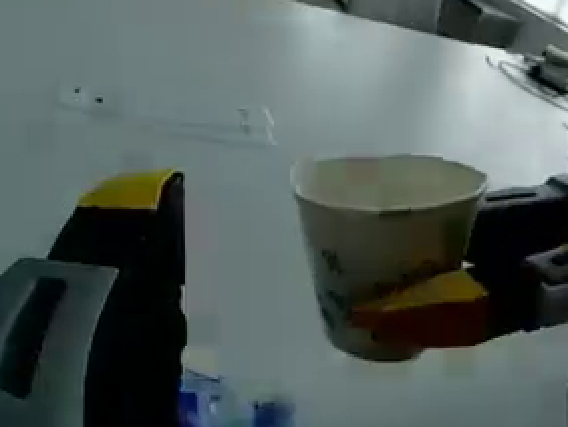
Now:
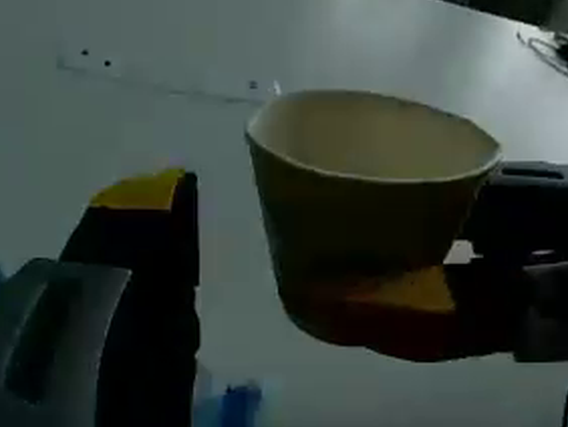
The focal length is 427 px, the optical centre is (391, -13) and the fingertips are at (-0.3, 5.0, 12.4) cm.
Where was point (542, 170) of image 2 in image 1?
[520, 193]
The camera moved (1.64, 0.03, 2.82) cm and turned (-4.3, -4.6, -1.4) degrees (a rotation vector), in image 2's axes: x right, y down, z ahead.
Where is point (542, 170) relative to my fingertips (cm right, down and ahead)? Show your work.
Same point in image 1: (520, 193)
Lens distortion: too large to triangulate
Depth by eye ≈ 16.4 cm
Right of the camera ≈ 6.6 cm
Down from the camera ≈ 7.9 cm
Offset = (right, down, depth) - fingertips = (6.6, 7.9, 16.4) - (-0.3, 5.0, 12.4) = (6.9, 2.9, 4.0) cm
Would the fingertips close on that exact spot? no
